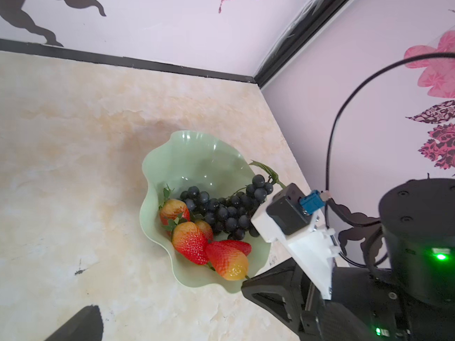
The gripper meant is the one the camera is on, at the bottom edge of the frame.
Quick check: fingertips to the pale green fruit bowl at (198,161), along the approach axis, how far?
0.308 m.
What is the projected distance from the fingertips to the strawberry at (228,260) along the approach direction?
0.156 m.
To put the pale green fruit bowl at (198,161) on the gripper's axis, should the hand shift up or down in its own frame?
Down.
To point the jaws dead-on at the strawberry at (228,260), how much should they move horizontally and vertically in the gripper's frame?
Right 0.025 m and down 0.117 m.
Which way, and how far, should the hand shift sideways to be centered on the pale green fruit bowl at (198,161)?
Left 0.015 m.
